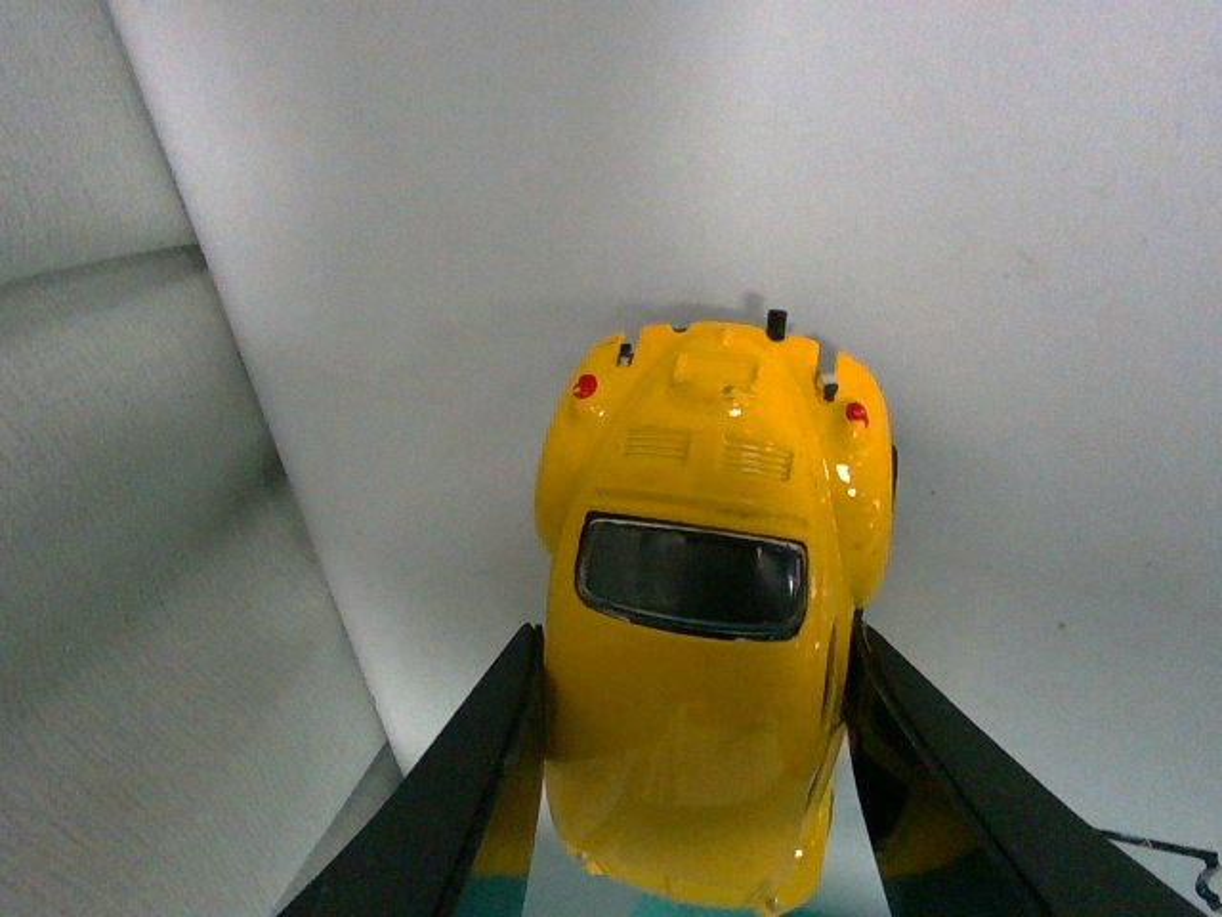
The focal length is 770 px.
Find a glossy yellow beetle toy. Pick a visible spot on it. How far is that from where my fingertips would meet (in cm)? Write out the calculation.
Where the fingertips would meet: at (677, 630), depth: about 10.2 cm
Glossy yellow beetle toy: at (705, 633), depth: about 8.1 cm
Ahead = object depth - fingertip depth = 8.1 - 10.2 = -2.1 cm
Right of the fingertips: about 0.1 cm
Down from the fingertips: about -0.4 cm
Straight-line distance = sqrt(ahead^2 + right^2 + down^2) = sqrt((-2.1)^2 + 0.1^2 + (-0.4)^2) = 2.1 cm
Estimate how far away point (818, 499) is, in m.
0.08
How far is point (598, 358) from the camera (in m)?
0.10
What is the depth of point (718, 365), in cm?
8.7
